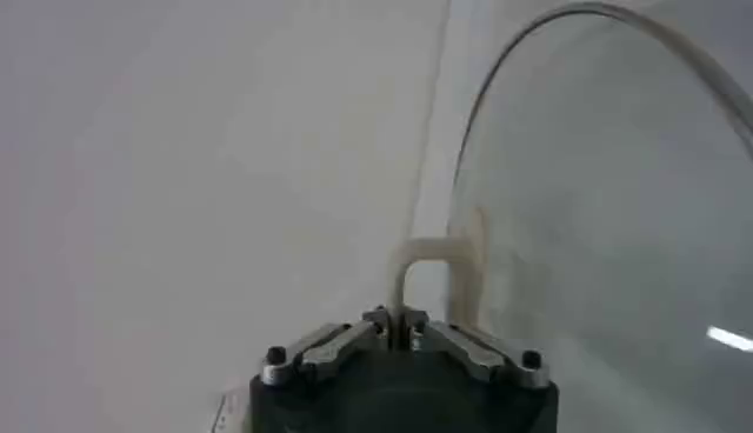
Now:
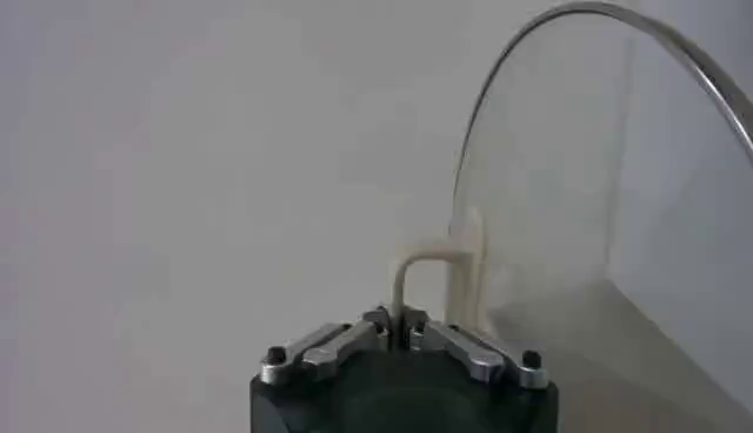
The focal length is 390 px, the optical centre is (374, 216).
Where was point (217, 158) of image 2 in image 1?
out of view
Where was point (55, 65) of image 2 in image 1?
out of view
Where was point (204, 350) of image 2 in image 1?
out of view
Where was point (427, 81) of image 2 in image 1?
[199, 100]
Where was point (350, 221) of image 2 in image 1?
[85, 246]
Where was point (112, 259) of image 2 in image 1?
out of view
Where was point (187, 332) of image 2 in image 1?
out of view
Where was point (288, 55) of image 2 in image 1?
[18, 22]
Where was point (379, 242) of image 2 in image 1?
[122, 278]
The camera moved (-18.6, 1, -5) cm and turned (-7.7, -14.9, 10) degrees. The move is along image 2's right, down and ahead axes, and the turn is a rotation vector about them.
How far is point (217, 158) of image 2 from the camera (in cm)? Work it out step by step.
In image 1: out of view, so can't triangulate
Depth ≈ 59.4 cm
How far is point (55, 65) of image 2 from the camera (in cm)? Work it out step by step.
In image 1: out of view, so can't triangulate
Depth ≈ 55.6 cm
